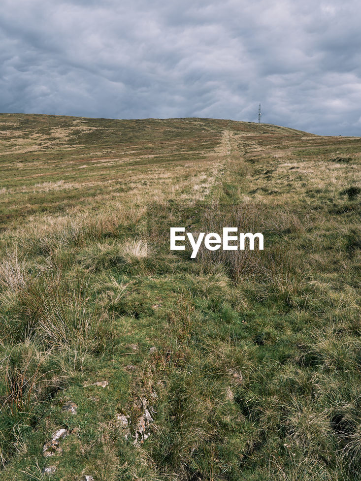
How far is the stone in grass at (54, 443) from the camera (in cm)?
278.9
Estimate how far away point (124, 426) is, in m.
3.15
